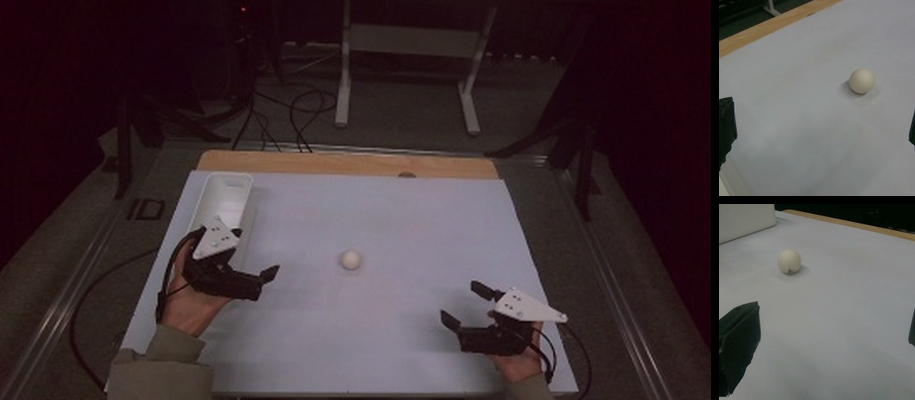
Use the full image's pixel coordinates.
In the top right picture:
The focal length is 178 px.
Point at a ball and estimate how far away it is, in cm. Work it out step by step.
Location: (861, 81)
Edge pixels: (848, 81), (874, 81)
Apparent size = 874 - 848 = 26 px
Actual size ~ 4.0 cm
Distance = focal length * actual size / apparent size = 178 * 4.0 / 26 = 27.4 cm
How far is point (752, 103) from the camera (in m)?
0.290
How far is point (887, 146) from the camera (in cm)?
23.5
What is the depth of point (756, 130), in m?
0.258
